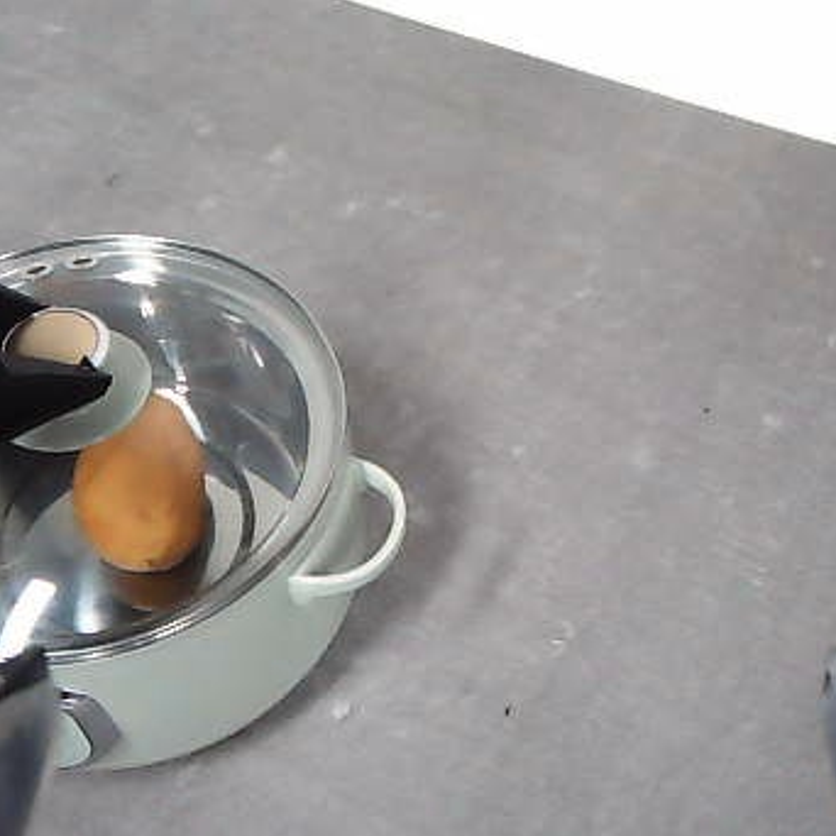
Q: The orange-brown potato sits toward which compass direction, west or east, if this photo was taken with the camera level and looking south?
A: East
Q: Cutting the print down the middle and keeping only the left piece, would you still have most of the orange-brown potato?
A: Yes
